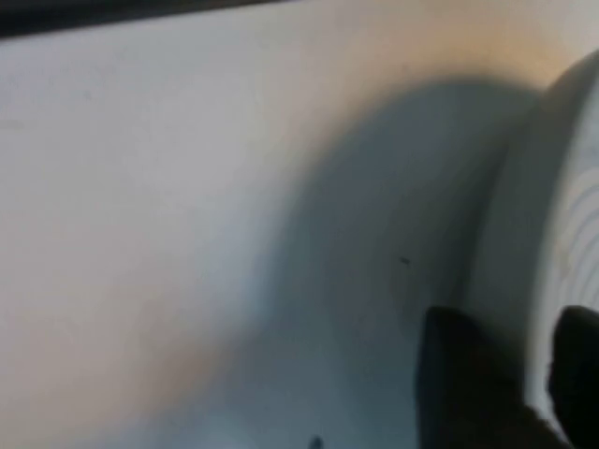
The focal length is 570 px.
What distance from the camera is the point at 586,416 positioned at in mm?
102

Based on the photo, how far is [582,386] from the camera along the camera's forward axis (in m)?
0.103

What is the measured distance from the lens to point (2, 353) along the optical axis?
0.091 m

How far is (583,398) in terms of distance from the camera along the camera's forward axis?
10.3 cm

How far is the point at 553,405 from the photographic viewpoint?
0.113 metres

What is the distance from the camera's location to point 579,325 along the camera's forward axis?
0.355ft

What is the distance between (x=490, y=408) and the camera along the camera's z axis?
81mm
